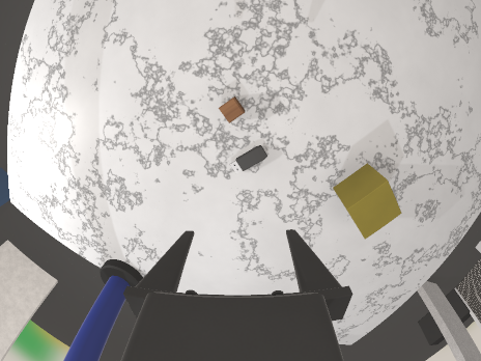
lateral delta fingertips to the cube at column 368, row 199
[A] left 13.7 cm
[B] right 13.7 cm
B
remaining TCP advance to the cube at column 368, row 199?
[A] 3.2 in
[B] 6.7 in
A
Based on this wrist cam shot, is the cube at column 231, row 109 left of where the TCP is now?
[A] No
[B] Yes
B
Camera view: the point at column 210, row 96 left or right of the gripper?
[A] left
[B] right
A
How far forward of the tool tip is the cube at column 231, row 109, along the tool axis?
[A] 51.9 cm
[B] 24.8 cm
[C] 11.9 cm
C
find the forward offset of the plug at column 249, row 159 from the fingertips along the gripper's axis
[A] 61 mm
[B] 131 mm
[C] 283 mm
B
